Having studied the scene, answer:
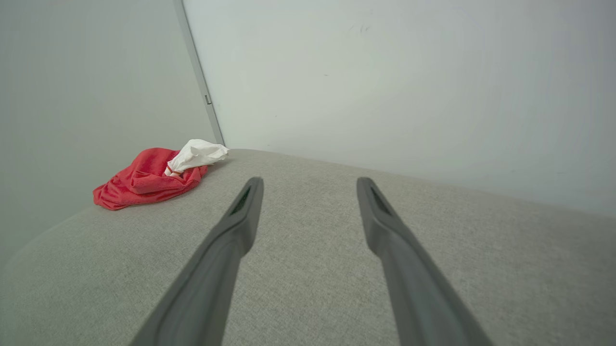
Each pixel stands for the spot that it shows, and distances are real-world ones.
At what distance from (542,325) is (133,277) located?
15.77 inches

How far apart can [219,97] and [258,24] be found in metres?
0.351

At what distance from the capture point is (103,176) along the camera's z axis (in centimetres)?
72.0

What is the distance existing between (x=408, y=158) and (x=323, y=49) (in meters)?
0.351

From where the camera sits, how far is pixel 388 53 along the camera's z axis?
50.9 centimetres

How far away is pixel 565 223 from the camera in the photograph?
0.266 meters

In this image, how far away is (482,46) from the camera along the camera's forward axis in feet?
1.349

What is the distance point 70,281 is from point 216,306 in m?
0.368

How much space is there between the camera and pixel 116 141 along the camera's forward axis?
736 mm

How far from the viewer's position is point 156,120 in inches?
32.19

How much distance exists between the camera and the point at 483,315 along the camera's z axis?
18.0 centimetres

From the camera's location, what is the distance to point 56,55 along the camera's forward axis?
0.590 m

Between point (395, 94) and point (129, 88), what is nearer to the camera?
point (395, 94)

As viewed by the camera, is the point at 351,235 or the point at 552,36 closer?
the point at 351,235

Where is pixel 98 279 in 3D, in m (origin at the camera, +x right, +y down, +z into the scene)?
(-0.255, 0.134, 0.273)

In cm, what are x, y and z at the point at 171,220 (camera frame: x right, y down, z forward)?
(-20.8, 7.7, 35.6)

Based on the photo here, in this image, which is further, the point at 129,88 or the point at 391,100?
the point at 129,88
